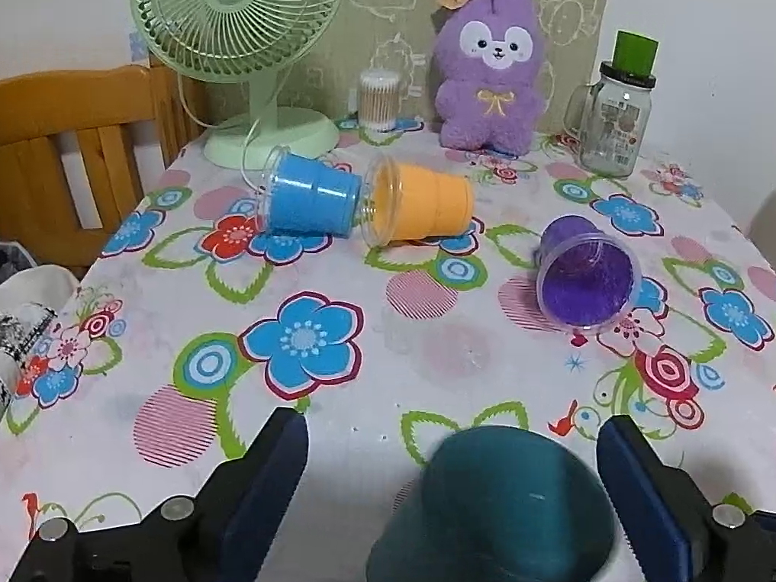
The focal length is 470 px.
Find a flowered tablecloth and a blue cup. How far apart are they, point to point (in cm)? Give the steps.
Flowered tablecloth: at (322, 430), depth ≈ 25.6 cm
Blue cup: at (310, 197), depth ≈ 36.8 cm
Offset in the image plane ≈ 16.2 cm
Depth offset = 36.8 - 25.6 = 11.2 cm
Distance = √(offset in the image plane² + depth offset²) = √(16.2² + 11.2²) = 19.7 cm
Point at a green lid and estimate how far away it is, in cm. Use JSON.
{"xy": [634, 54], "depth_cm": 48.0}
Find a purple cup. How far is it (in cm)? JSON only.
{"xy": [585, 278], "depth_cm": 38.4}
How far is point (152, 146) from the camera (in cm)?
60.7
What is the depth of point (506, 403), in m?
0.29
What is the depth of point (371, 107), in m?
0.59
